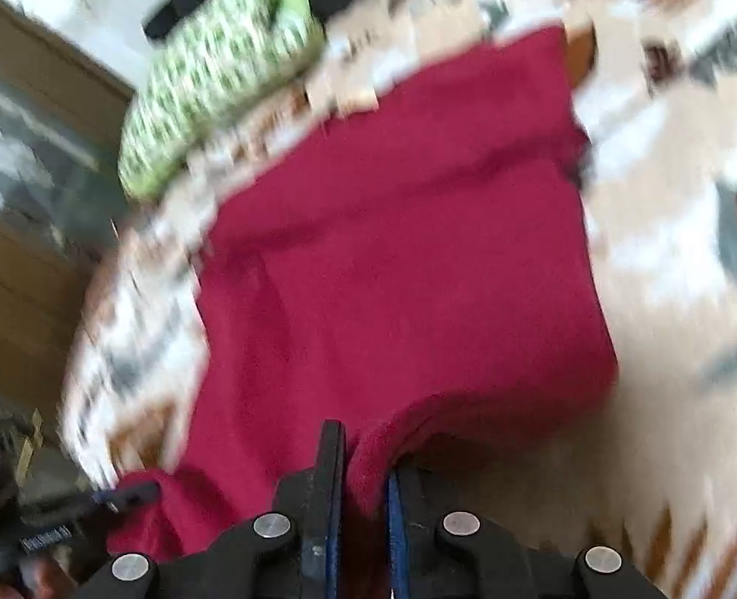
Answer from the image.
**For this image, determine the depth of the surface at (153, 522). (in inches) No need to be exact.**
11 inches

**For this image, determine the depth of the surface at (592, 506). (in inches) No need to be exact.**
6 inches

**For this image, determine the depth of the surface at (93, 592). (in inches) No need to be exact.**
2 inches

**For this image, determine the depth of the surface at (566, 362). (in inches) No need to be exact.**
8 inches

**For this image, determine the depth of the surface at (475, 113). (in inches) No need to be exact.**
12 inches

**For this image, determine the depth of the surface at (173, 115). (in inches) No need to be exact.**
27 inches

